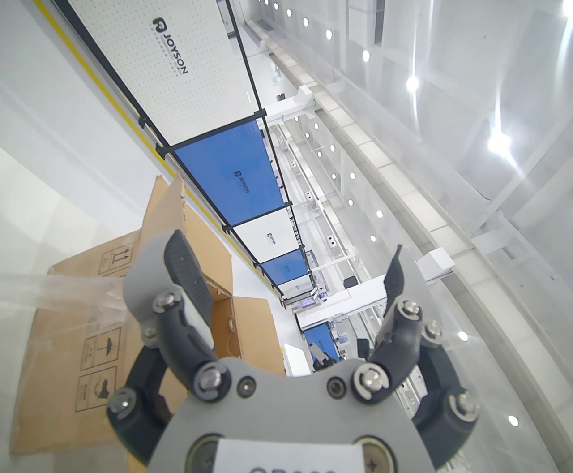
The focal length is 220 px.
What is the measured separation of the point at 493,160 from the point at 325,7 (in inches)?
318.33

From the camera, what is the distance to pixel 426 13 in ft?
15.19

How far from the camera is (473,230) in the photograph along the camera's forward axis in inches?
268.40

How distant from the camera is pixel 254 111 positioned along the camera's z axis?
225.7cm

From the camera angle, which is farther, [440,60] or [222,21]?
[440,60]

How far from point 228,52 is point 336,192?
9549 mm

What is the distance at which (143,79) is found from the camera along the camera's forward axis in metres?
1.73

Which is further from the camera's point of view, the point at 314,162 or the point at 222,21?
the point at 314,162

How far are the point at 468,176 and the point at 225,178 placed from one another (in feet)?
23.29

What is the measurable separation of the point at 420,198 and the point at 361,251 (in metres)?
3.19

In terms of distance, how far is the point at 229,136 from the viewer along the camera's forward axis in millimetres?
2384

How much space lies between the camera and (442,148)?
654.7 cm

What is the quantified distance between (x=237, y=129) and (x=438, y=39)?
6.11 meters

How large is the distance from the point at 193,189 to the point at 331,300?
6.46m

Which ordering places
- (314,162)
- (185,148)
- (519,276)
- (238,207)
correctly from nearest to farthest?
(185,148) → (238,207) → (519,276) → (314,162)

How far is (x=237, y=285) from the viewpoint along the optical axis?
3.23 m

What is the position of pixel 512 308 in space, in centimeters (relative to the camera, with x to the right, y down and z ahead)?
(668.8, 217.8, 598.3)

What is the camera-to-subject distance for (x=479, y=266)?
6.62 meters

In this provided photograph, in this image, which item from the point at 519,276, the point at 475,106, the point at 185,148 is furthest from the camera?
the point at 519,276

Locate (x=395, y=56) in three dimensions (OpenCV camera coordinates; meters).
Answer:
(3.157, -5.565, 6.251)

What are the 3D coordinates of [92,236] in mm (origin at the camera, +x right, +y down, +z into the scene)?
(-381, 0, 390)

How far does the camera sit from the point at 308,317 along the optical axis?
7778 mm
